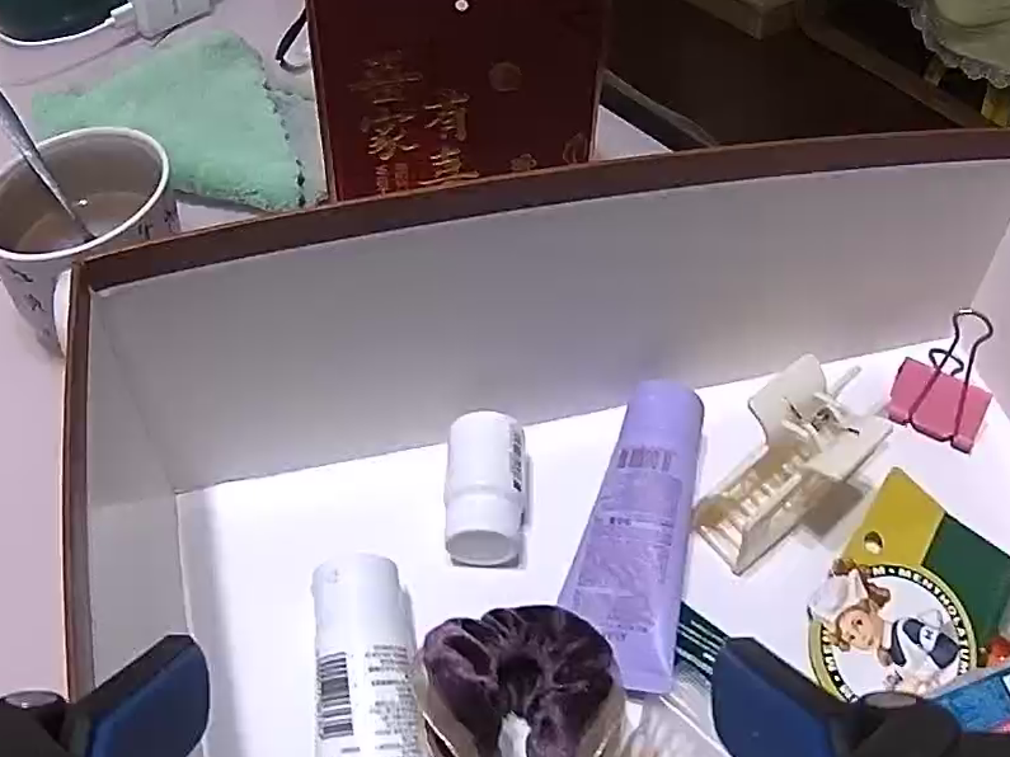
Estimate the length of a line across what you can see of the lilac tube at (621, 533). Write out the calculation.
True size ≈ 3.5 cm
Edge pixels: (585, 530), (688, 541)
Size in pixels = sqrt((688 - 585)^2 + (541 - 530)^2) = 104 px
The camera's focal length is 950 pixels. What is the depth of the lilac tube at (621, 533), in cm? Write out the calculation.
Depth = focal length * true size / size in pixels = 950 * 3.5 / 104 = 32.0 cm
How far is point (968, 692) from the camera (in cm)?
25.3
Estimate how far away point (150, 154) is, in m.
0.374
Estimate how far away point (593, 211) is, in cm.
28.0
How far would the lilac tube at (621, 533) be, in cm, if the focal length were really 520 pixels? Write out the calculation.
Depth = focal length * true size / size in pixels = 520 * 3.5 / 104 = 17.5 cm
